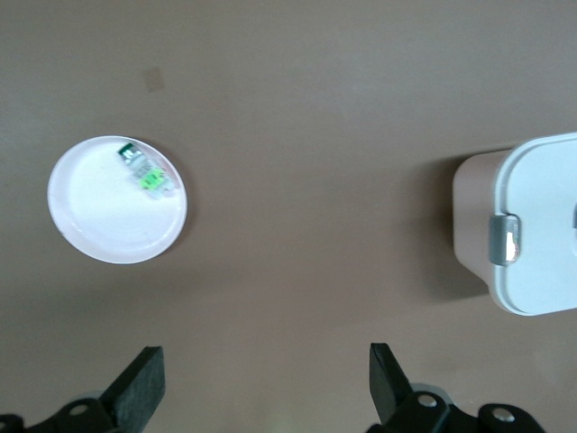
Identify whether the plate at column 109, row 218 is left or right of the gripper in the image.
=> It's left for the plate at column 109, row 218.
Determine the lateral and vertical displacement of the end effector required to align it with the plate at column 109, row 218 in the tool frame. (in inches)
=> It's 10.2 in to the left and 1.3 in up in the gripper's frame.
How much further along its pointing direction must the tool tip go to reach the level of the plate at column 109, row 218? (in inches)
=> Close to 13.9 in.
